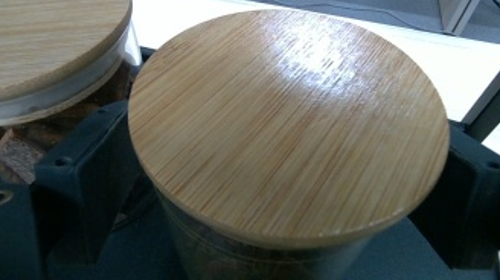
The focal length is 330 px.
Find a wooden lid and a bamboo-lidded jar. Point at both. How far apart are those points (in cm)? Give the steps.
Wooden lid: pixel (288, 124), depth ≈ 5.8 cm
Bamboo-lidded jar: pixel (20, 44), depth ≈ 8.3 cm
Gap across the image ≈ 6.5 cm
Depth gap = 8.3 - 5.8 = 2.5 cm
Distance = sqrt(gap across the image^2 + depth gap^2) = sqrt(6.5^2 + 2.5^2) = 7.0 cm
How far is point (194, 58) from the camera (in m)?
0.07
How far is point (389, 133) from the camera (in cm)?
5.6
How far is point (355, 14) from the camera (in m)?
1.52
